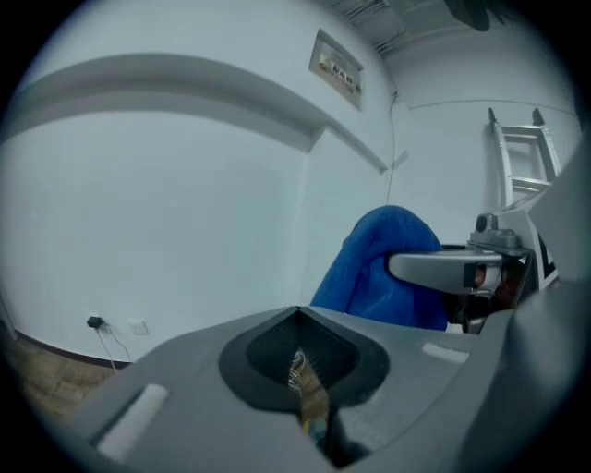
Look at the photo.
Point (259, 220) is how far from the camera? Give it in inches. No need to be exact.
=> 26 inches or so.
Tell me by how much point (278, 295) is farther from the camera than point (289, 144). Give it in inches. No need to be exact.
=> Close to 7 inches.
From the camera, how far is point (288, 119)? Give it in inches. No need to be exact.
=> Around 24 inches.
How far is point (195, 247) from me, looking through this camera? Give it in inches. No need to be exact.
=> Its depth is about 21 inches.
